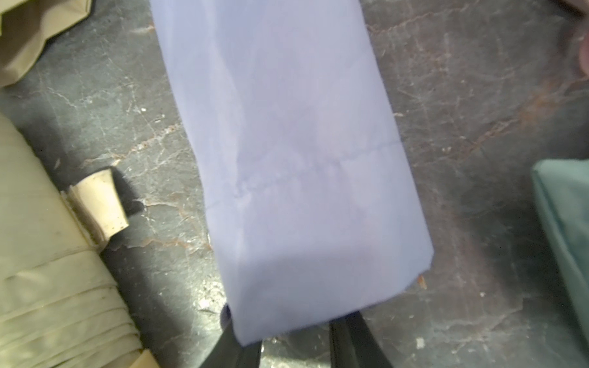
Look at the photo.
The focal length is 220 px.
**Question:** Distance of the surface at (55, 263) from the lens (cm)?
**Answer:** 8.9 cm

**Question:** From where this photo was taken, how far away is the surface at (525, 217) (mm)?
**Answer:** 92 mm

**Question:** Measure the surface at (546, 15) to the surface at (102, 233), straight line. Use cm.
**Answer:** 21.6 cm

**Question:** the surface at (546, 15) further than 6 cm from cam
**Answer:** yes

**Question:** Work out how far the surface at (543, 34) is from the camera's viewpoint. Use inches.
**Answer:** 3.5 in

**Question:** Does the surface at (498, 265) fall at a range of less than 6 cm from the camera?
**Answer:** no

